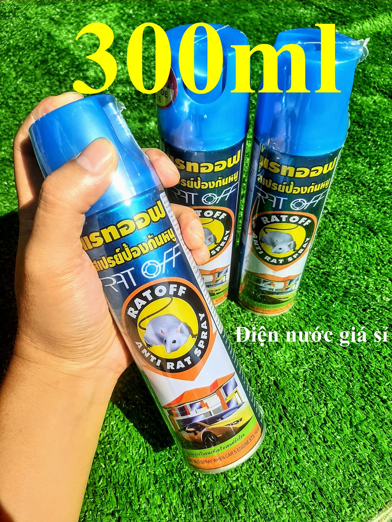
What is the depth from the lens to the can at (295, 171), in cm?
28.0
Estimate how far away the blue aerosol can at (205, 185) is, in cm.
28.2
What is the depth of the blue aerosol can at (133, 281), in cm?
22.5
